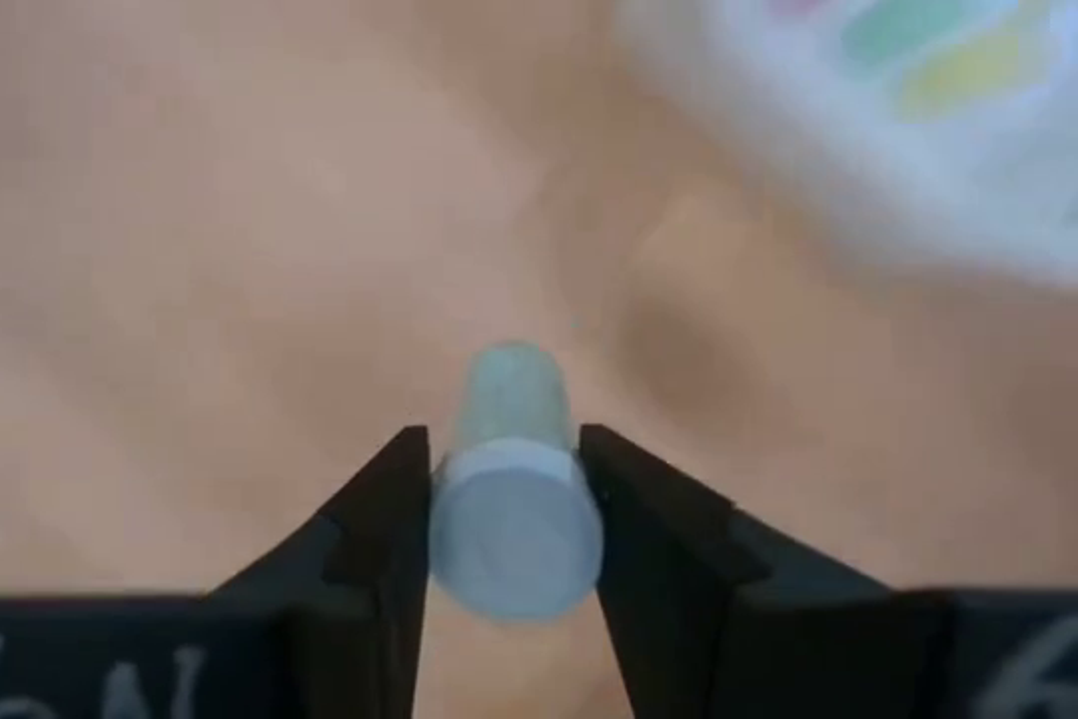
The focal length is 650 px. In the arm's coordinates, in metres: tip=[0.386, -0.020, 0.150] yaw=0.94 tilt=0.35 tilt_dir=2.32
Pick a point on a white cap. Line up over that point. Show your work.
White cap: pixel (518, 524)
Where the gripper would land: (510, 471)
Offset right in the image ≈ -0.003 m
Offset up in the image ≈ -0.002 m
Image right, in the arm's axes = (cos(yaw), sin(yaw)) = (cos(0.94), sin(0.94)) = (0.590, 0.808)
Image up, in the arm's axes = (-sin(yaw), cos(yaw)) = (-0.808, 0.590)
Move = offset right · image right + offset up · image up = -0.003 · (0.590, 0.808) + (-0.002) · (-0.808, 0.590) = (0.000, -0.004) m
Goal = tip + move = (0.386, -0.020) + (0.000, -0.004) = (0.386, -0.024) m
Length of the move = √(0.000² + (-0.004)²) = 0.004 m
Lined up before the move (within 0.02 m)? 0.004 < 0.02, so yes
